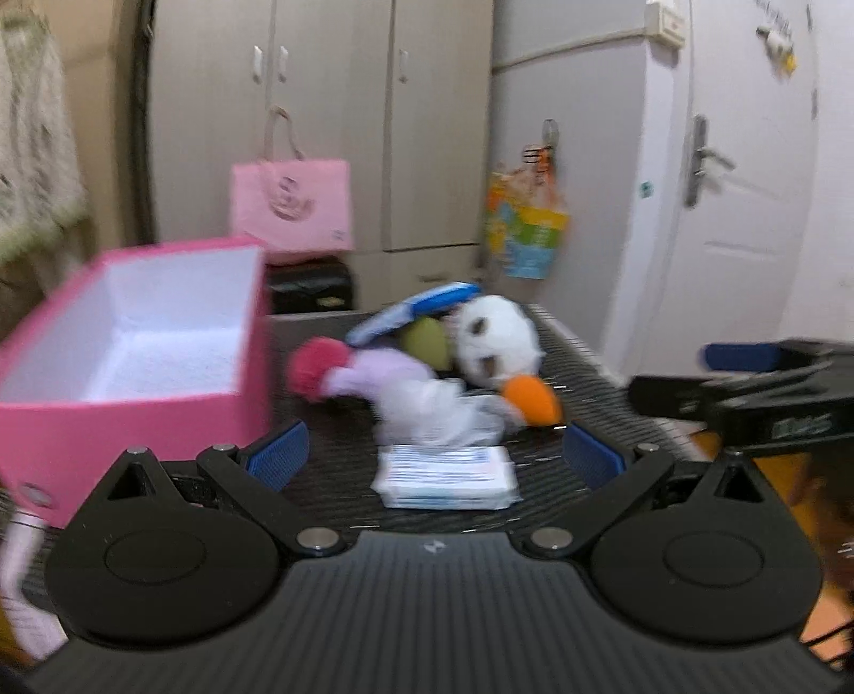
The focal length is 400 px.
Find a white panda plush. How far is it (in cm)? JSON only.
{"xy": [496, 345], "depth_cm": 33.9}
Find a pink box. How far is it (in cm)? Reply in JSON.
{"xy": [149, 350], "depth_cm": 37.1}
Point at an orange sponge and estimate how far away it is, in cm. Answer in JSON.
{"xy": [532, 396], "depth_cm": 31.8}
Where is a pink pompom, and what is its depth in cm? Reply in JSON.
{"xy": [309, 362], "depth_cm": 32.8}
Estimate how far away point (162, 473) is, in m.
0.07
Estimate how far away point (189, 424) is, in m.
0.17
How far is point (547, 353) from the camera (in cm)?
44.6
